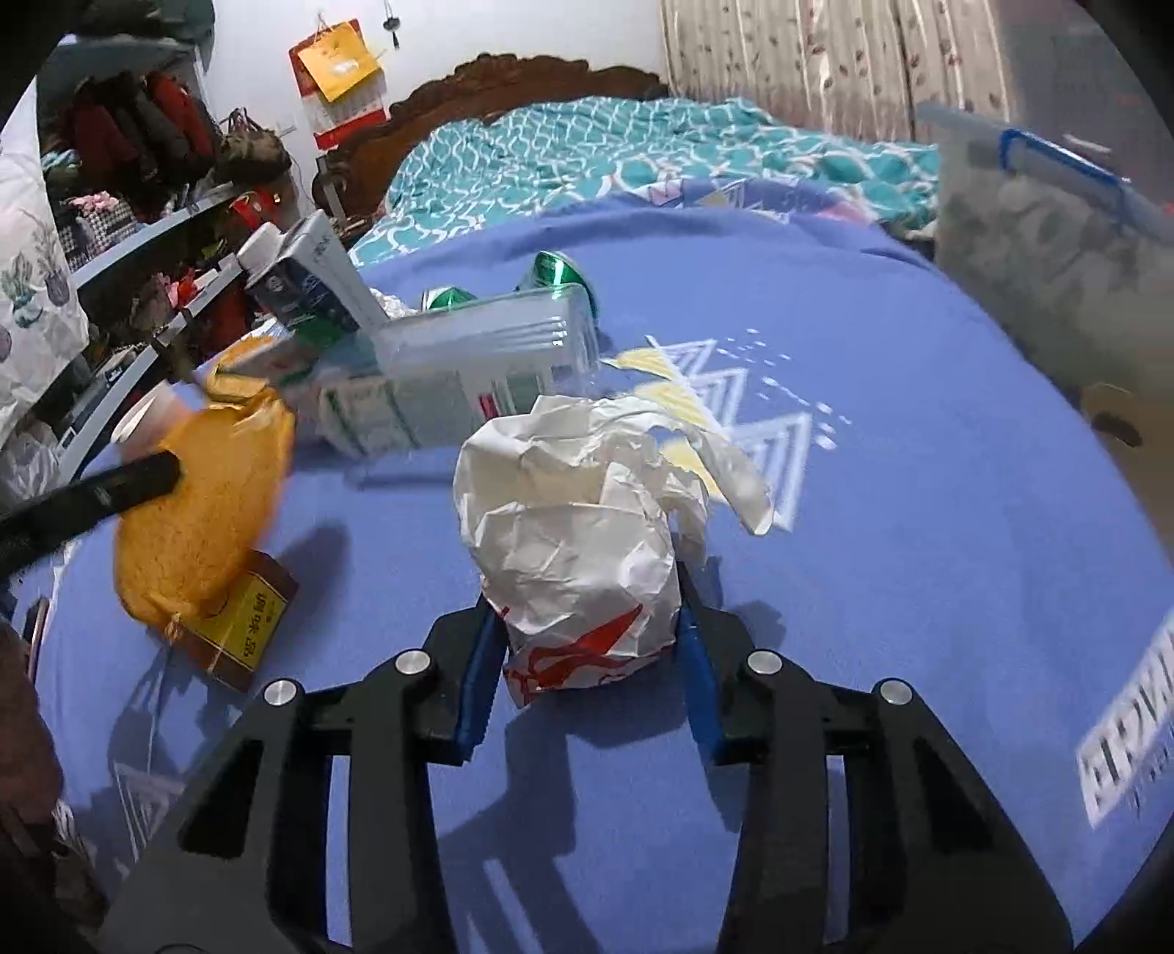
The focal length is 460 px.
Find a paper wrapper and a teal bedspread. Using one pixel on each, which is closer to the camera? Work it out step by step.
Paper wrapper: at (564, 492), depth ~ 9.6 cm
Teal bedspread: at (499, 180), depth ~ 107.1 cm
Depths: 9.6 < 107.1
Closer to the camera: paper wrapper
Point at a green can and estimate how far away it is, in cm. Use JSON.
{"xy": [450, 293], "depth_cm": 23.3}
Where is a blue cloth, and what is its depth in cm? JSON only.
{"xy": [968, 548], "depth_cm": 12.6}
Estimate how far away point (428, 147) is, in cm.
146.6
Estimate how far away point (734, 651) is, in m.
0.084
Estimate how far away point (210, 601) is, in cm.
12.7
